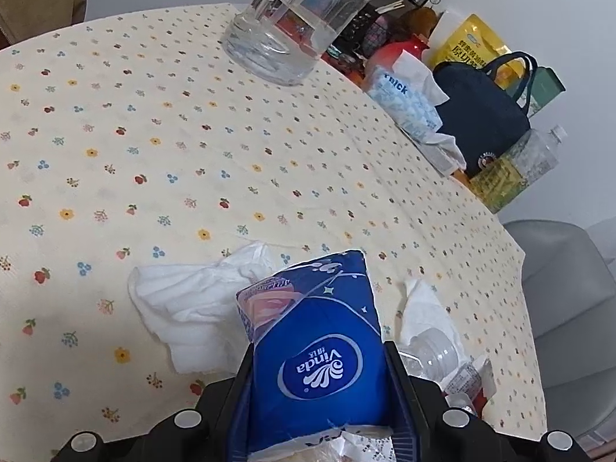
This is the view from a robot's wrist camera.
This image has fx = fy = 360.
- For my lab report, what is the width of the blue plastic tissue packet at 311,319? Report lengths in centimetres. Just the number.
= 4.0
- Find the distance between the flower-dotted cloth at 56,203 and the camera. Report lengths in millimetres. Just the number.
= 146
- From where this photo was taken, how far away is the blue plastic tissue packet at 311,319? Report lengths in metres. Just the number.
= 0.109
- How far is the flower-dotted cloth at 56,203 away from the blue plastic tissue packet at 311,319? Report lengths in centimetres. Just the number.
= 14.6
